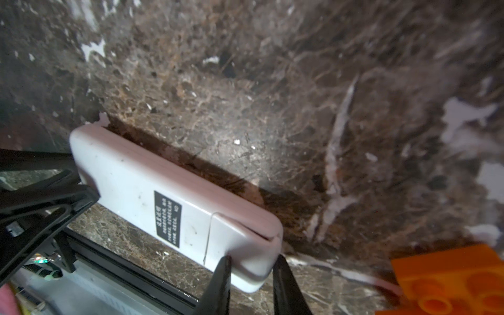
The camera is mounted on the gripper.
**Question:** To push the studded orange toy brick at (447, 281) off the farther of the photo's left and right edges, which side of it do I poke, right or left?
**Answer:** right

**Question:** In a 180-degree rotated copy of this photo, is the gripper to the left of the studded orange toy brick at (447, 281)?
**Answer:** no

